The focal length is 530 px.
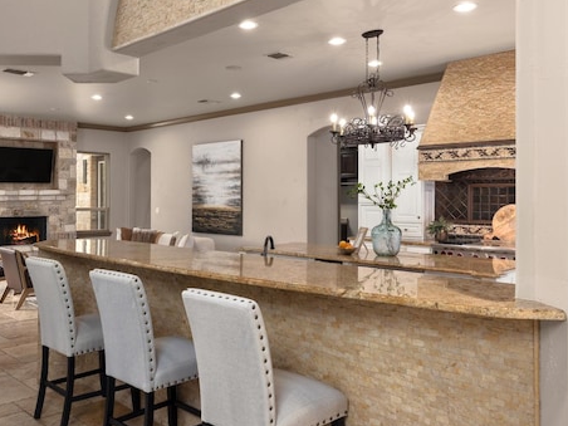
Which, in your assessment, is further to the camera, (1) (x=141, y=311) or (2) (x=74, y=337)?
(2) (x=74, y=337)

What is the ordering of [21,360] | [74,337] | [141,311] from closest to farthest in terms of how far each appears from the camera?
1. [141,311]
2. [74,337]
3. [21,360]

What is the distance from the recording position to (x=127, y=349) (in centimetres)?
251

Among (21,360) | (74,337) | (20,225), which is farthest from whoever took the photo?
(20,225)

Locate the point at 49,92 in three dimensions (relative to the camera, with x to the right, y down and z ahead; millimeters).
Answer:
(-3273, -1685, 7052)

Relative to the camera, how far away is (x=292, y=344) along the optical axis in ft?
8.24

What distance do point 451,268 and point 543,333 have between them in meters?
2.30

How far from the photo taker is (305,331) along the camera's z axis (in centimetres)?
246

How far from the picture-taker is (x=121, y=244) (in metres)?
3.86

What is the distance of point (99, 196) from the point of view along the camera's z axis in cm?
1098

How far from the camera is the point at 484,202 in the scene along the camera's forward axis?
22.7 feet

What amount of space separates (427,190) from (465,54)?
2099mm

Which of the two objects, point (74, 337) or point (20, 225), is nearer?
point (74, 337)

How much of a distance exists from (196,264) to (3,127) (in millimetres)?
8009

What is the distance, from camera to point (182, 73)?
6.12 meters

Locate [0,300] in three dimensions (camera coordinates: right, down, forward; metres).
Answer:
(-3.74, 1.17, 6.70)

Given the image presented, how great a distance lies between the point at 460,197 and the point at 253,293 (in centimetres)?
507

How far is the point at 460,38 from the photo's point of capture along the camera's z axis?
192 inches

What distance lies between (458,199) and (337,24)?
352 centimetres

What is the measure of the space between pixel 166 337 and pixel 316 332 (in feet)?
3.16

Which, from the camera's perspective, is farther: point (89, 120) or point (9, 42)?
point (89, 120)

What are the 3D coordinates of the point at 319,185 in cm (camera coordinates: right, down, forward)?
(53, -42, 796)

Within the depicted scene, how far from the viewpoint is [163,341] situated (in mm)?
2802
